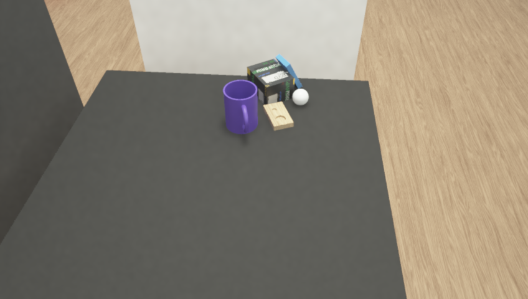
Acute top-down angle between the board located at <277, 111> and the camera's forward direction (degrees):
18
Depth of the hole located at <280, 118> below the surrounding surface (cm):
0.6
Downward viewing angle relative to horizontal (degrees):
44
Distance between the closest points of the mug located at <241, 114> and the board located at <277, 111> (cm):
2.7
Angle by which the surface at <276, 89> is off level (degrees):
90
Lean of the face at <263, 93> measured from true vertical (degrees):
0
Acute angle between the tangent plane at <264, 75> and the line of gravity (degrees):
90
